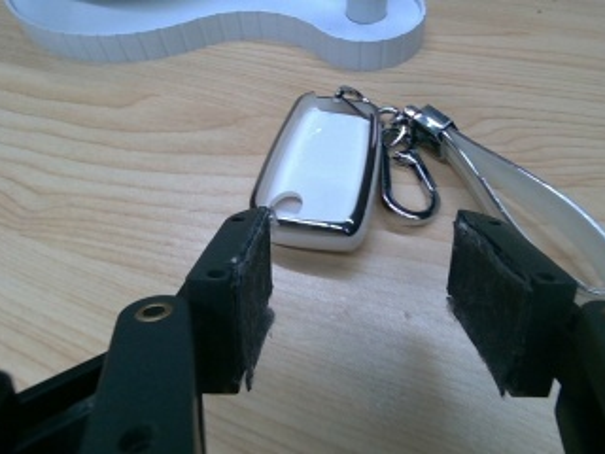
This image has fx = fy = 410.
How far is point <486, 29> from point <326, 360> in inches?

7.4 in.

camera to point <505, 135> distance pls
(in inches)

6.5 in.

does the white key fob seen at <320, 180> exceed 8.9 in in distance from the camera

No.

Find the distance between point <486, 29> and the camera. (in inches)

8.1 in.

When you look at this picture and think about how far things are from the camera, which would you say is nearer, point <430, 188> or point <208, 142>?

Point <430, 188>.

